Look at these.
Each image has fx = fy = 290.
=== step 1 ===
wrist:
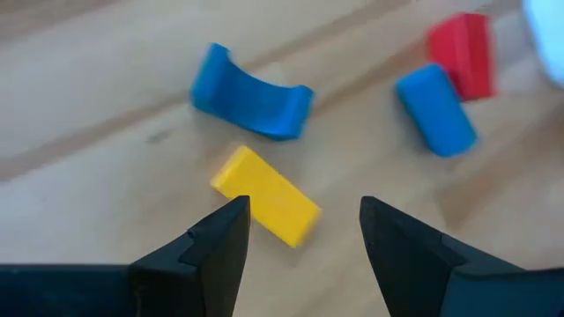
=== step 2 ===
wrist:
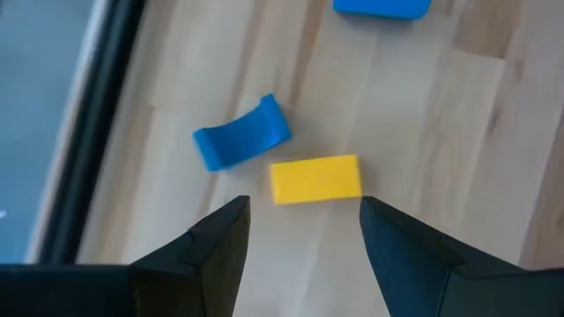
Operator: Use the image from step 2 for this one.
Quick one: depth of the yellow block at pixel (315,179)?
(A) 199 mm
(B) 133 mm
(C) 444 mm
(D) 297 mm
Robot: A
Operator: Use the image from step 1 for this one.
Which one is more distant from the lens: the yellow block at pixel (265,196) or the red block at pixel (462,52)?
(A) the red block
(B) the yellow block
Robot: A
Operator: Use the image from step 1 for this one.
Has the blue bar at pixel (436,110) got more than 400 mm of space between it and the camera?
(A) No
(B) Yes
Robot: A
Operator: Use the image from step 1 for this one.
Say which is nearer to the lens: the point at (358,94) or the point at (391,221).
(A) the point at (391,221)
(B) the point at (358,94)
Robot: A
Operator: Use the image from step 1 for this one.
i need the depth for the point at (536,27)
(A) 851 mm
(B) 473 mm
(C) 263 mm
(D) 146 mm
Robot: C
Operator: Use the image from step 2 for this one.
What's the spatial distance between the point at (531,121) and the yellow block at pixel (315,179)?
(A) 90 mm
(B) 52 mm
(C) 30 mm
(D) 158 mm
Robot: D
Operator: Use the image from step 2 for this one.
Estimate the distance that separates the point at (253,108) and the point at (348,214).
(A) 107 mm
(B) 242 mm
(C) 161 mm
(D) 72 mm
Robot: A
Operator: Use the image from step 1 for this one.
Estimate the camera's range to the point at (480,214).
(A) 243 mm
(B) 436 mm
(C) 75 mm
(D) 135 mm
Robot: A
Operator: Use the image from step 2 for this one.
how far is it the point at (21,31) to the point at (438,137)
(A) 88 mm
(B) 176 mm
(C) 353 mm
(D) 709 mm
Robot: C
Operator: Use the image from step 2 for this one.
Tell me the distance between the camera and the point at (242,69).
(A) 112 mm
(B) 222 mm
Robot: B
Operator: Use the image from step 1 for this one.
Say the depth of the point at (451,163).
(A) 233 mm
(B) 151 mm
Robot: A
